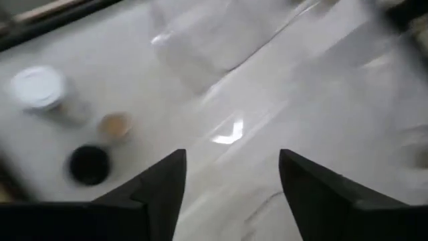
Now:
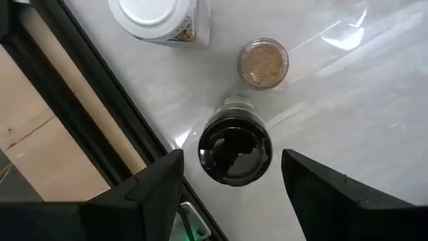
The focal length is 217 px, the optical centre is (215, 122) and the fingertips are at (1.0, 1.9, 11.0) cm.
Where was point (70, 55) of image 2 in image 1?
out of view
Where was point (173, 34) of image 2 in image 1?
[54, 106]
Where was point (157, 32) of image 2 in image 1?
[44, 103]
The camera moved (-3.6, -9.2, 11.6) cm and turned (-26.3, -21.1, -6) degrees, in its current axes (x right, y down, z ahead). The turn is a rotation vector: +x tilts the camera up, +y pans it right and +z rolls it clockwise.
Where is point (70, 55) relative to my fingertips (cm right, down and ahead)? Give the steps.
Match in image 1: out of view, so can't triangulate
Estimated depth ≈ 21.5 cm
Right of the camera = (x − centre x) × depth / focal length = (70 − 215) × 21.5 / 217 = -14.4 cm
Down from the camera = (y − centre y) × depth / focal length = (55 − 122) × 21.5 / 217 = -6.6 cm
Offset = (right, down, depth) − fingertips = (-14.4, -6.6, 21.5) − (1.0, 1.9, 11.0) = (-15.4, -8.5, 10.5) cm
Is that point where the fingertips would close? no
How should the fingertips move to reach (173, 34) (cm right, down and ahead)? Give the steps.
Match in image 1: (54, 106)
Lens distortion: small
With the camera's turn undone = (54, 106) rotated by (26.3, 21.1, 6) degrees = (149, -6)
Disparity in y = -6 − 34 = -40 px
Pixels from centre = -6 − 122 = -128 px
Depth = (focal length × move down − pixels from centre × move ahead) / disparity = (217 × (-9.2) − (-128) × 11.6) / (-40) = (-1996.4 − (-1484.8)) / (-40) = -511.6 / (-40) = 12.8 cm
Right of the camera = (x − centre x) × depth / focal length = (173 − 215) × 12.8 / 217 = -2.5 cm
Down from the camera = (y − centre y) × depth / focal length = (34 − 122) × 12.8 / 217 = -5.2 cm
Offset = (right, down, depth) − fingertips = (-2.5, -5.2, 12.8) − (1.0, 1.9, 11.0) = (-3.5, -7.1, 1.8) cm
Is that point where the fingertips would close? no
